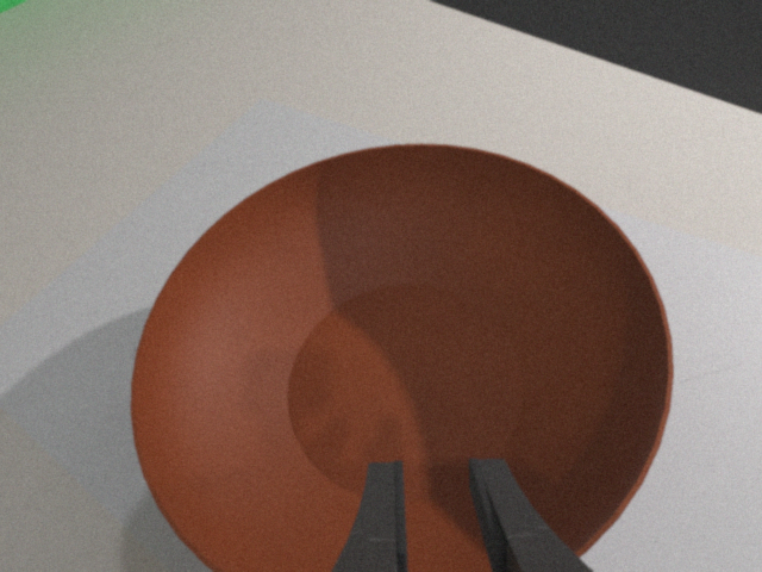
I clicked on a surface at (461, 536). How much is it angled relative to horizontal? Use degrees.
36
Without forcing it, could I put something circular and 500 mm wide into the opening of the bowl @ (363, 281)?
no
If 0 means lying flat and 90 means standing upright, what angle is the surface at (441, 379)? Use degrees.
0
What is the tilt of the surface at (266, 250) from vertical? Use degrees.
35
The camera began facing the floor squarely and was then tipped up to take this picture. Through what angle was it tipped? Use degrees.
37
